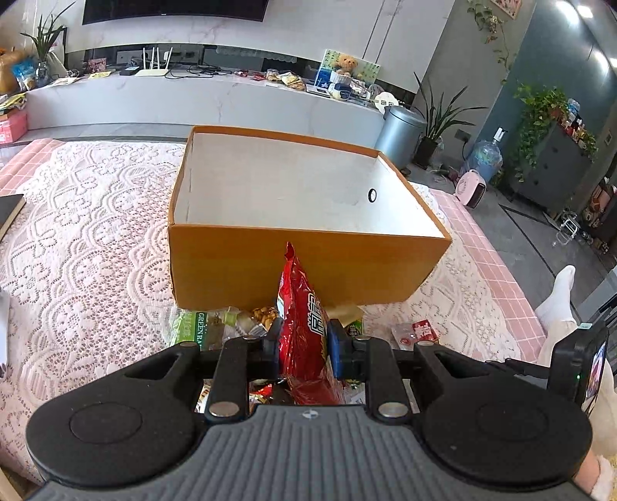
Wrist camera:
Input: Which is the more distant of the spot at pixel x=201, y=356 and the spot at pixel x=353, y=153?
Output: It's the spot at pixel x=353, y=153.
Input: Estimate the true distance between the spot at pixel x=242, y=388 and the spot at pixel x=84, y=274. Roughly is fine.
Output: They're about 12 inches apart.
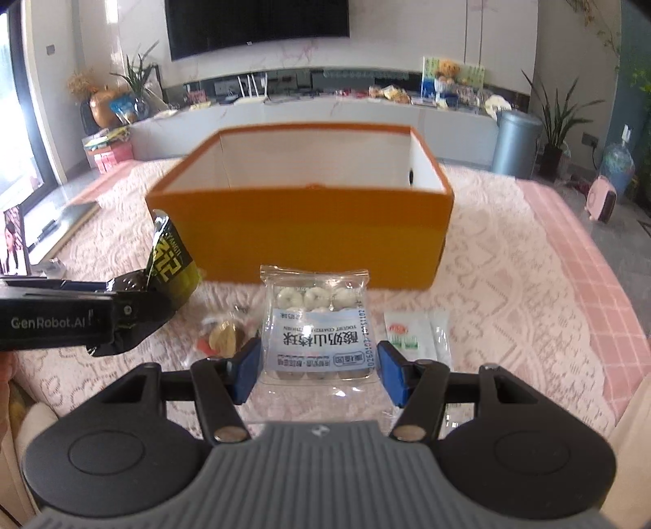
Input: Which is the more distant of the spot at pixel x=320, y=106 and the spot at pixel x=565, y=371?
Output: It's the spot at pixel x=320, y=106.
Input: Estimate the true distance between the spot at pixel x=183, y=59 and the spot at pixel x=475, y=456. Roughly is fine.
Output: They're about 93 inches apart.
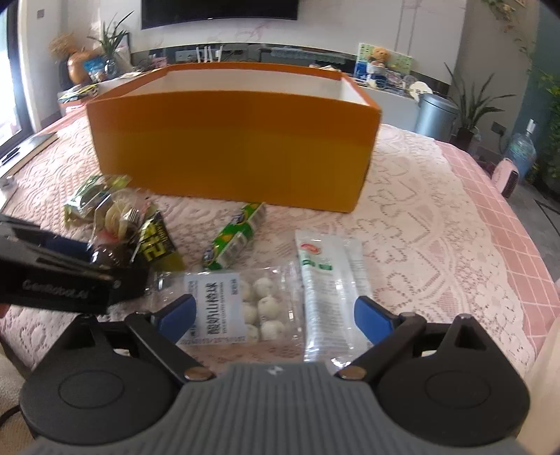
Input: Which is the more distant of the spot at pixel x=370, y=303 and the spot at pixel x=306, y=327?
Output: It's the spot at pixel x=306, y=327.
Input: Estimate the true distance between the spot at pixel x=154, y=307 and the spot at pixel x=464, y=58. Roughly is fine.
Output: They're about 88 inches apart.
